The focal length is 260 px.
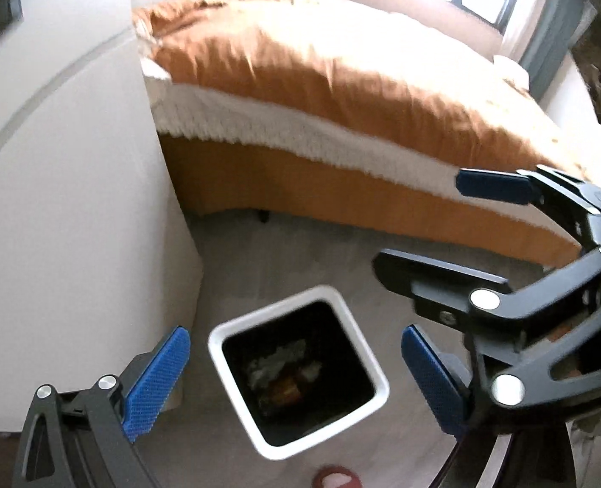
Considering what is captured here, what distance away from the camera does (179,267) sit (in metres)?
0.424

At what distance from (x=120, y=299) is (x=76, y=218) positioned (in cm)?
11.6

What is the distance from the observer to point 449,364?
7.0 cm

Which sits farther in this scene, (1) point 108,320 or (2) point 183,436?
(2) point 183,436

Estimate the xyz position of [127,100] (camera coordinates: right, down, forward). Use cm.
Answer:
(-16.3, -14.1, 18.2)

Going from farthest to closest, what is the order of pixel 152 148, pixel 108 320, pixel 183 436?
pixel 183 436
pixel 152 148
pixel 108 320

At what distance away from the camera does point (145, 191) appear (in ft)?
0.871

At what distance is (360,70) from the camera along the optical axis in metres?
0.365

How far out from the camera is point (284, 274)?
71.9 cm

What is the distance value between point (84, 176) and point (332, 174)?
1.388 feet

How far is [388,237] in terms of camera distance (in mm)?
831

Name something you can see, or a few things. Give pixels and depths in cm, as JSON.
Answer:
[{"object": "bin", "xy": [246, 423], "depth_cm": 28.0}]

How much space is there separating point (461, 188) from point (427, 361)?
0.409ft

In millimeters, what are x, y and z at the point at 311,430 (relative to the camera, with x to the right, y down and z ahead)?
(18, 270, 311)

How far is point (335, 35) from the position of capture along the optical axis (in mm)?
452

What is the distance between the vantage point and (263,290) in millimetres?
686

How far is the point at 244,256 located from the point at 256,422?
0.492m

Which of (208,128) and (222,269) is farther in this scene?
(222,269)
